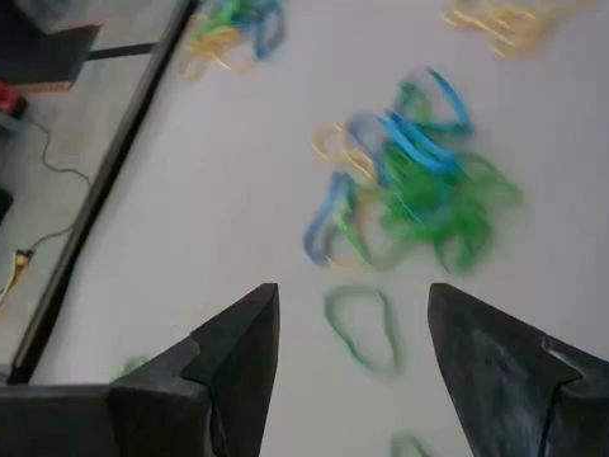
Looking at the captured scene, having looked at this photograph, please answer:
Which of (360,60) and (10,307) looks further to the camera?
(10,307)

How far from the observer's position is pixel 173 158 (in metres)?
0.451

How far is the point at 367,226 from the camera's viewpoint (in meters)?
0.315

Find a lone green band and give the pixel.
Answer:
(364, 326)

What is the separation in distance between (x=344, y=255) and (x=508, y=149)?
0.458ft

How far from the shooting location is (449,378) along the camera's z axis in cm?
9.1

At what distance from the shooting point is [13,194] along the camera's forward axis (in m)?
2.354

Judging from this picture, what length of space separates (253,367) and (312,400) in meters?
0.232

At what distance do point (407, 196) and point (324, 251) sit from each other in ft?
0.261

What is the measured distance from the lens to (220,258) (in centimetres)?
37.3

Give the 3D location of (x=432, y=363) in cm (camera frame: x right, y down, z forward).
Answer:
(8.2, 8.7, 26.1)

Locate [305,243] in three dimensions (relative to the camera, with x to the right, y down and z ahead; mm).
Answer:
(1, 12, 337)

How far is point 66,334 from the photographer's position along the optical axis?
0.437 meters

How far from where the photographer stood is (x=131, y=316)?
400 millimetres

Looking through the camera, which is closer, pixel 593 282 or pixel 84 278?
pixel 593 282

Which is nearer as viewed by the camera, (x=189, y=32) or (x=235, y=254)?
(x=235, y=254)

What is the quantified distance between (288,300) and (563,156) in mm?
220

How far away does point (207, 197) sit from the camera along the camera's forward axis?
407 millimetres
